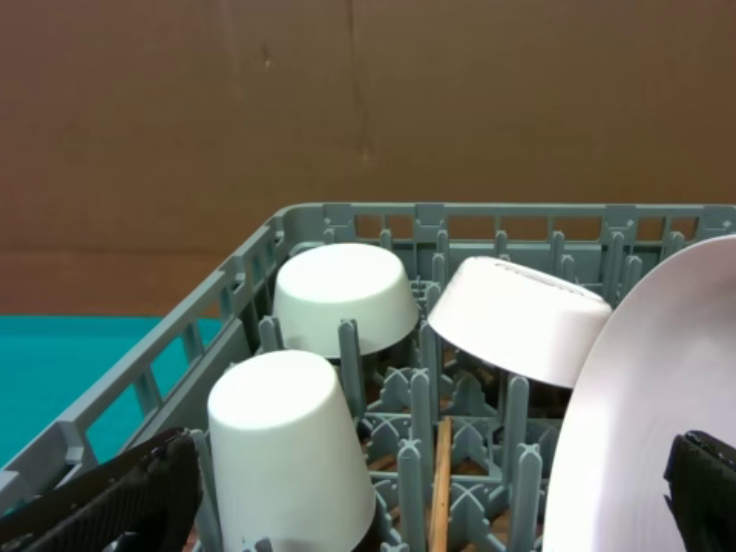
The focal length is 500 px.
to get to the cup at (296, 500), which way does the gripper go and how far on each axis
I need it in centimeters.
Answer:
To land the fingertips on the cup at (296, 500), translate the gripper 6.0 cm to the left, 10.7 cm down and 8.2 cm forward.
